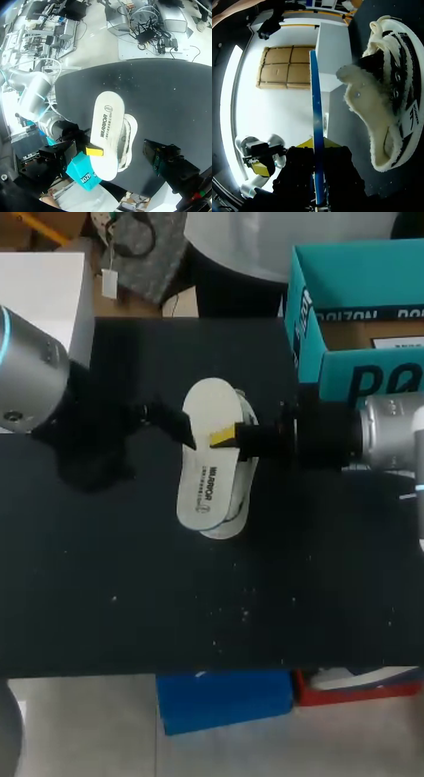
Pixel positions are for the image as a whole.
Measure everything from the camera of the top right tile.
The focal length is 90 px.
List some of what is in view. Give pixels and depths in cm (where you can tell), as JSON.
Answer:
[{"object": "fleece-lined shoe", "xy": [394, 88]}, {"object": "insole", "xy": [317, 119], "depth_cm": 8.5}]

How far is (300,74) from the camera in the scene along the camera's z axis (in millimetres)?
1375

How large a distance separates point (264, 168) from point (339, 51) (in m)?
0.43

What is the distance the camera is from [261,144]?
8.48 inches

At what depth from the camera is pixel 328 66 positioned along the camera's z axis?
31.8cm

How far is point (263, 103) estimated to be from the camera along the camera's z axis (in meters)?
1.45

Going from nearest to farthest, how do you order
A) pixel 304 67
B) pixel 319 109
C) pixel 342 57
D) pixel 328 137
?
1. pixel 319 109
2. pixel 342 57
3. pixel 328 137
4. pixel 304 67

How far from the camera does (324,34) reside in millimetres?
314

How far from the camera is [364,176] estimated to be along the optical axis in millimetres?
179

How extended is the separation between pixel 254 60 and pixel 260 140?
5.252 ft

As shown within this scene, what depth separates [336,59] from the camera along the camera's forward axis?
321 millimetres

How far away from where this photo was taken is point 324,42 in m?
0.31

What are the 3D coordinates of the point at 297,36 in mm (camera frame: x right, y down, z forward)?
(-415, -1414, 1486)

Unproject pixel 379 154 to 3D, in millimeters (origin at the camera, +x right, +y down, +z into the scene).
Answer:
(99, 79, 113)

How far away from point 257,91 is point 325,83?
153.2 cm

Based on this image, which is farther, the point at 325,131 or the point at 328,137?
the point at 325,131

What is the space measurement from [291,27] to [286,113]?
188.1 cm

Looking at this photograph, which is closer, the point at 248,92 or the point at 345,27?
the point at 345,27
